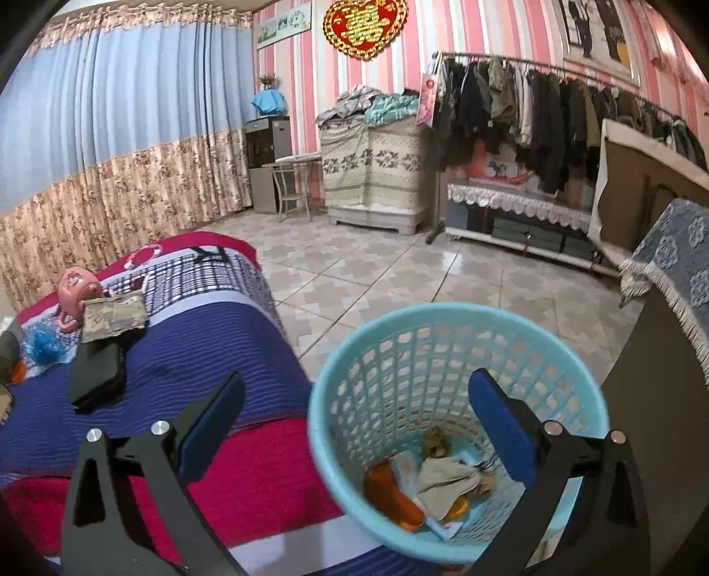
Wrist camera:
Question: How far is the covered cabinet seen at <372, 168> located from the clothes rack seen at <554, 115>?
Answer: Roughly 1.27 m.

Question: Is the covered cabinet seen at <372, 168> at a shallower depth than the spot at pixel <272, 152>? (yes/no)
Answer: Yes.

Question: Which is the more faraway one, the clothes rack seen at <554, 115> or the light blue basket seen at <457, 426>?
Answer: The clothes rack.

Question: closer one? the spot at pixel <155, 190> / the spot at pixel <359, 344>
Answer: The spot at pixel <359, 344>.

Question: Work out how far the spot at pixel <302, 198> is from the camera's viewpoint.
Answer: Roughly 2.41 m.

Question: Am I right that the spot at pixel <260, 294> is closer to the camera than the spot at pixel <194, 349>, or not? (yes/no)
Answer: No.

Question: camera to the spot at pixel <290, 218> distance pls
Answer: Roughly 2.43 m.

